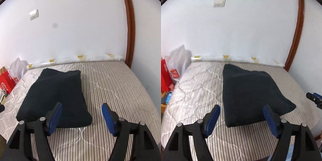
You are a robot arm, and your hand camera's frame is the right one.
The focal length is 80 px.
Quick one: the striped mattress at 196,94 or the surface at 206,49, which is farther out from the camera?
The surface at 206,49
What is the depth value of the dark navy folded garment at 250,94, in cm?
25.6 cm
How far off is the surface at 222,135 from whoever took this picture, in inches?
7.2 in
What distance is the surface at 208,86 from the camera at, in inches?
13.4 in
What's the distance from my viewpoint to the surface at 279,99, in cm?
26.5 cm
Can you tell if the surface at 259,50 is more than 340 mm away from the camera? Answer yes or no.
Yes
